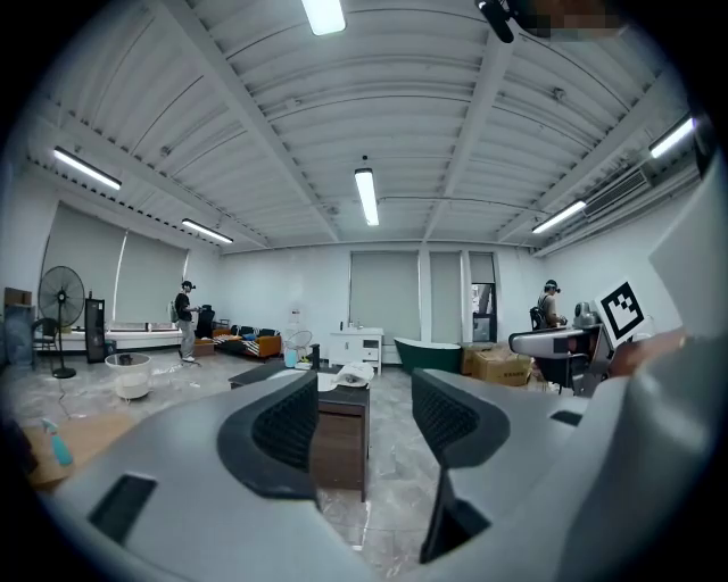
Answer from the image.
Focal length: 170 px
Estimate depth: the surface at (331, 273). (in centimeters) 376.5
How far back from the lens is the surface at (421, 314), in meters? 3.390
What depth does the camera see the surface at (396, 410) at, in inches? 66.8
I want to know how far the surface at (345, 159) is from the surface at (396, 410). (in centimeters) 292.1
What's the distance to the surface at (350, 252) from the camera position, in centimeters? 381.4
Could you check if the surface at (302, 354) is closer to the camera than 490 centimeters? Yes
